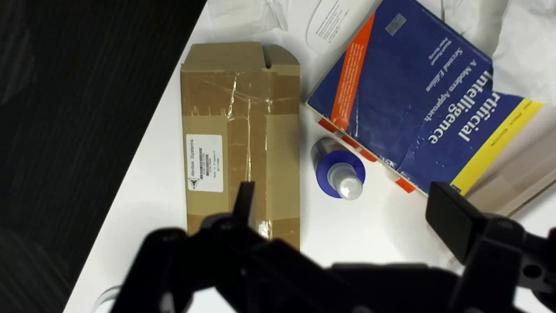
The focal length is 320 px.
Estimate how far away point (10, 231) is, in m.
1.408
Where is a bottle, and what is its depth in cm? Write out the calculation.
Pixel: (339, 165)
Endpoints: (321, 189), (351, 151)
Size in pixels = √((351 - 321)² + (189 - 151)²) = 48 px
True size ≈ 4.9 cm
Depth = focal length · true size / size in pixels = 320 · 4.9 / 48 = 32.7 cm
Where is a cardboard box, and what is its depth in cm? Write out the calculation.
Pixel: (240, 78)
Endpoints: (183, 145), (299, 145)
Size in pixels = 299 - 183 = 116 px
True size ≈ 15.2 cm
Depth = focal length · true size / size in pixels = 320 · 15.2 / 116 = 41.9 cm
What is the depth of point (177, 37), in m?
1.232
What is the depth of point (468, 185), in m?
0.419
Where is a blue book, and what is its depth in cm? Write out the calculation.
Pixel: (404, 94)
Endpoints: (350, 43), (495, 157)
Size in pixels = √((495 - 350)² + (157 - 43)²) = 184 px
True size ≈ 23.8 cm
Depth = focal length · true size / size in pixels = 320 · 23.8 / 184 = 41.4 cm
